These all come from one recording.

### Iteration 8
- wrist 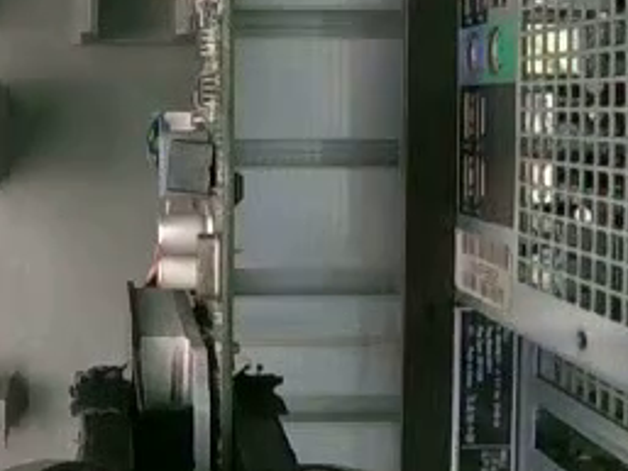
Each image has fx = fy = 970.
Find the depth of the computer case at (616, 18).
It's roughly 0.204 meters from the lens.

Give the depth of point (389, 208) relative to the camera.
It's roughly 0.304 meters from the lens.

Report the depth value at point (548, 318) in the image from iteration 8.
It's roughly 0.240 meters from the lens.


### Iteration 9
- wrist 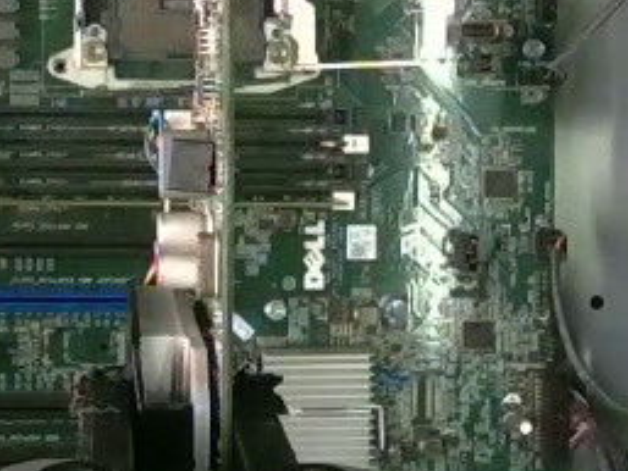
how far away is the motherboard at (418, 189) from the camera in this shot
0.382 meters.


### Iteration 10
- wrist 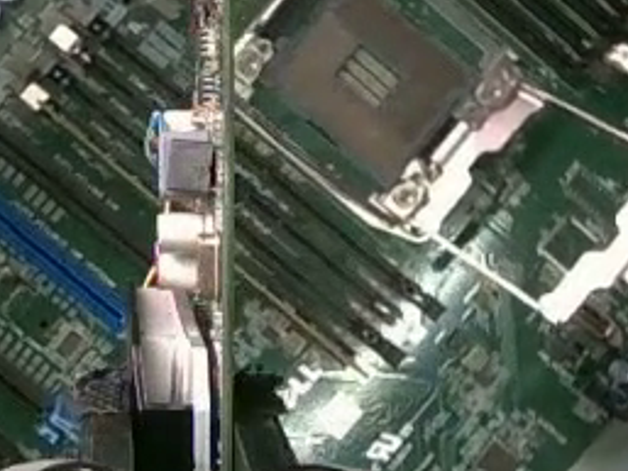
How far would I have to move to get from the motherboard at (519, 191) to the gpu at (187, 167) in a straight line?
Just about 0.216 meters.


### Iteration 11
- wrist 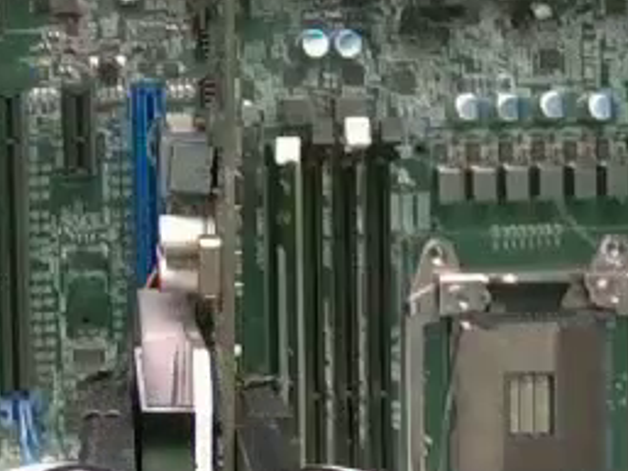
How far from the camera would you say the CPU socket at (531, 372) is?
I'd estimate 0.318 meters.

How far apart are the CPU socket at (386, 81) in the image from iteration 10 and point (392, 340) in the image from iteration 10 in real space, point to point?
Around 0.088 meters.

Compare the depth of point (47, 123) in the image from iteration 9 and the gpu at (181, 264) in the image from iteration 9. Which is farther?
Point (47, 123) in the image from iteration 9, by depth.

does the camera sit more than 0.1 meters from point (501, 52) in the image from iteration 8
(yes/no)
Yes

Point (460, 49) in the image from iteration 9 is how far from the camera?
0.378 meters, roughly.

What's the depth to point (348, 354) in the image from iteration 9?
The camera is 0.378 meters from point (348, 354) in the image from iteration 9.

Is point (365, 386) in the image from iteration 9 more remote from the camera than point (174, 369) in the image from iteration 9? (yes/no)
Yes

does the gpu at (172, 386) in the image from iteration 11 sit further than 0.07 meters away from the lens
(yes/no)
Yes

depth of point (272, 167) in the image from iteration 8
Point (272, 167) in the image from iteration 8 sits about 0.296 meters away.

